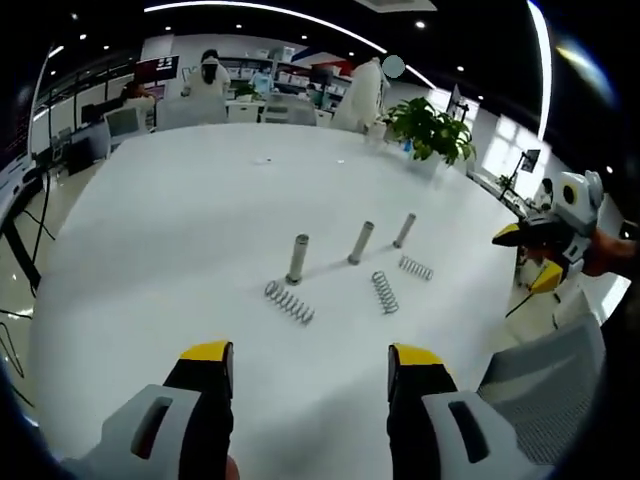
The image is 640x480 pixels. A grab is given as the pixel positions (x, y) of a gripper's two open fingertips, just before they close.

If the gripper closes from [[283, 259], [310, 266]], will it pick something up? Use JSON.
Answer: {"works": true}

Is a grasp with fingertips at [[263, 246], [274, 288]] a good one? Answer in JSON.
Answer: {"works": false, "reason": "misses"}

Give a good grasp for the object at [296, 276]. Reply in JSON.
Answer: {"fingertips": [[289, 244], [305, 283]]}

